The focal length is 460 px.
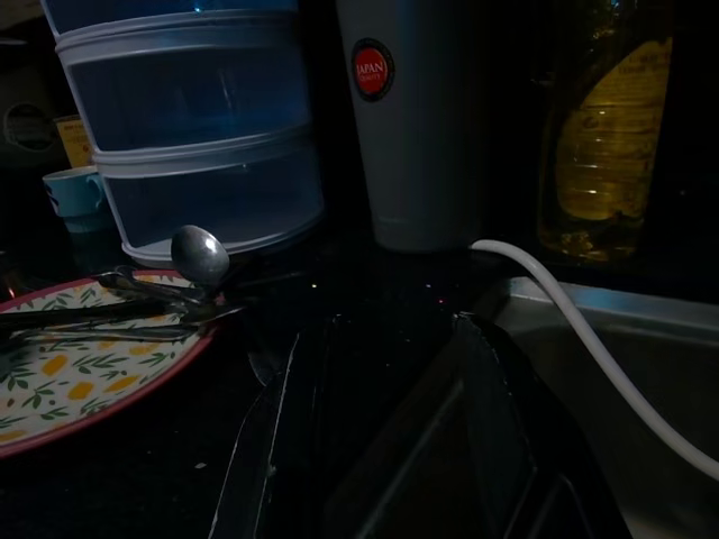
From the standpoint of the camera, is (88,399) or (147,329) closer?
(88,399)

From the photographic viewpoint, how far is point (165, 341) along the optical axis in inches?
11.79

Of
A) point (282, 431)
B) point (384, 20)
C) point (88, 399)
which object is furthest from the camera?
point (384, 20)

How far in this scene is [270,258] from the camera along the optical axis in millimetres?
454

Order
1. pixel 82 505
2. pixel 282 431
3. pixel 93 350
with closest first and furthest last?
1. pixel 282 431
2. pixel 82 505
3. pixel 93 350

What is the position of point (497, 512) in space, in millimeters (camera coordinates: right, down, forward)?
(22, 40, 71)

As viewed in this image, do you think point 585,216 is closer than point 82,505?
No

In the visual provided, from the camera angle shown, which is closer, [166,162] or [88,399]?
[88,399]

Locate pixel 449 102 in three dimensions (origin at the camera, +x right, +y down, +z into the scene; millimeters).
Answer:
(72, -124, 366)

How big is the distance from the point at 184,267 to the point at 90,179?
339mm

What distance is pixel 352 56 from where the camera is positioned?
1.246ft

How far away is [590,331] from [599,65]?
0.199 meters

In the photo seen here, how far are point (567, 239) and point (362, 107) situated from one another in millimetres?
212

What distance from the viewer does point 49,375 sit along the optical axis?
28.0 cm

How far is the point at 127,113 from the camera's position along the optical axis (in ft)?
1.528

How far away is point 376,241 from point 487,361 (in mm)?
367

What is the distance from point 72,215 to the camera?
24.14 inches

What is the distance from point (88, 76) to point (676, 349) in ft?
1.776

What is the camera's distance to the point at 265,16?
0.408 meters

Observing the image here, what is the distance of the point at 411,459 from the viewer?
9.95 inches

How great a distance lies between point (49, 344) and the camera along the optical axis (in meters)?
0.315

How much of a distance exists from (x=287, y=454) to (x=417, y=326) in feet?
0.843

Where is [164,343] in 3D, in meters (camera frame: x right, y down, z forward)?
(-0.129, 0.057, 0.298)
